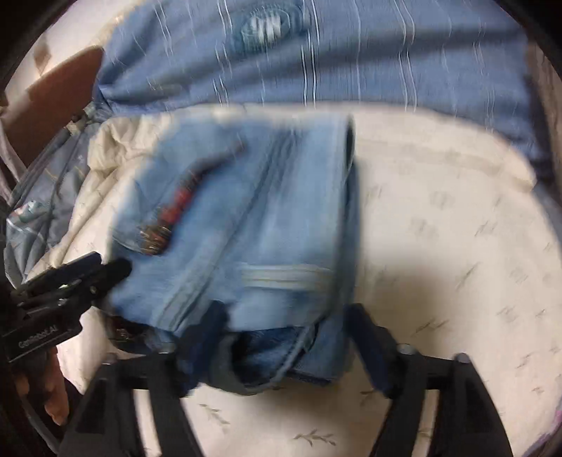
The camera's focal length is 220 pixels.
What's the depth of the point at [376, 257] in this frame? ~12.0cm
What's the depth to the point at [244, 399]? ~9.1cm
How much extra distance from the camera does the point at [365, 141] have compared with the point at [392, 329]? ~9.2cm
Is it more than 20cm from the camera to the point at [263, 351]? Return a boolean. false
If I'm looking through this camera, how far away is the point at [164, 91]? ~30.6cm
Tell me the distance between the camera and the point at [432, 123]. ~18.0cm
distance the point at [376, 257] and the point at [365, 141] ~13.4cm
